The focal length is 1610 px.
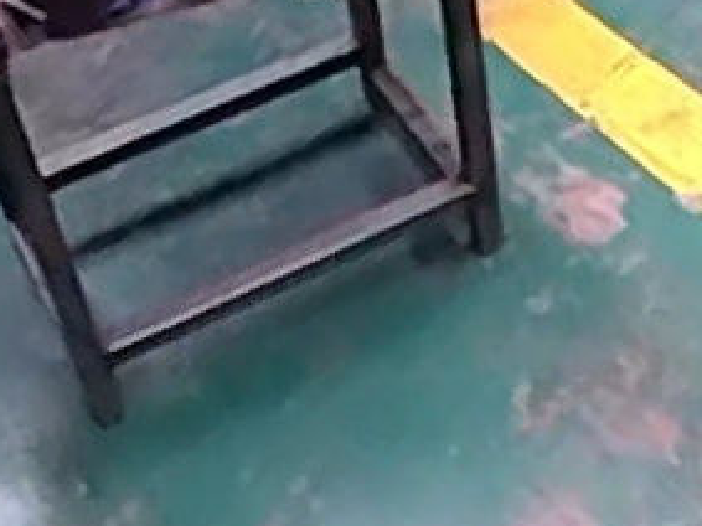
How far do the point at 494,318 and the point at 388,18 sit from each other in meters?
0.356

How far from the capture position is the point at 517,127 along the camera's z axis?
162.2 cm

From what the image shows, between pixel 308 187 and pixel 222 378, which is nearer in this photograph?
pixel 222 378

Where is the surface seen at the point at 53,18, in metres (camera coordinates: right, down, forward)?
(-0.199, -0.164, 1.085)

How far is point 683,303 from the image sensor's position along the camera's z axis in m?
1.469

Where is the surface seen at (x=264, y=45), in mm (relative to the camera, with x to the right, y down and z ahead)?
(-92, -230, 1707)

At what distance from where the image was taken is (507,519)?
4.407 ft

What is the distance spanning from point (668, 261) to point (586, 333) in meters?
0.114

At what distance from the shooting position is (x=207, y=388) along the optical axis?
1461 millimetres

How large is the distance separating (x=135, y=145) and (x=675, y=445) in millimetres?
628

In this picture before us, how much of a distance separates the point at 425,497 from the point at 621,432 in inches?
7.00

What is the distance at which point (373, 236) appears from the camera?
1494mm

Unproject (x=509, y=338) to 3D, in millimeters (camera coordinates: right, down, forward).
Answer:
(144, 68, 1460)

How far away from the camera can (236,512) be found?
1403 mm

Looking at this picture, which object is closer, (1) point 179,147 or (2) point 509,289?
(2) point 509,289

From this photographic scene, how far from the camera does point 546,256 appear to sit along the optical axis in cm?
152.1

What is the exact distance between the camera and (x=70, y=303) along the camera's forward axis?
134.9 centimetres

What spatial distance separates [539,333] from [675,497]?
0.208 metres

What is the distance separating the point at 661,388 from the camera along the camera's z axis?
55.53 inches

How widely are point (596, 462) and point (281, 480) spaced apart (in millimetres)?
273
